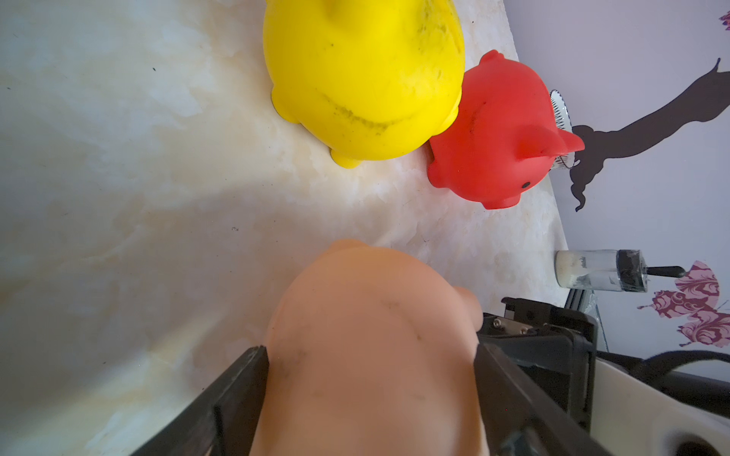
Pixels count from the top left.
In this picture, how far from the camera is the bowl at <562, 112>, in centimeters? It's roughly 40 centimeters from the lens.
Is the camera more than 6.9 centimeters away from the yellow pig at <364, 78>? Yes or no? Yes.
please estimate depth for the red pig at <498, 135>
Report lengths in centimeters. The camera is 20 centimeters from the red pig at <498, 135>.
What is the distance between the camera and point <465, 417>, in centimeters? About 8 centimeters.
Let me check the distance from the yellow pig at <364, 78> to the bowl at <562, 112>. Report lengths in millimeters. The distance is about 434 millimeters.
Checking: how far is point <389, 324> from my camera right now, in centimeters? Roughly 9 centimeters from the viewpoint.
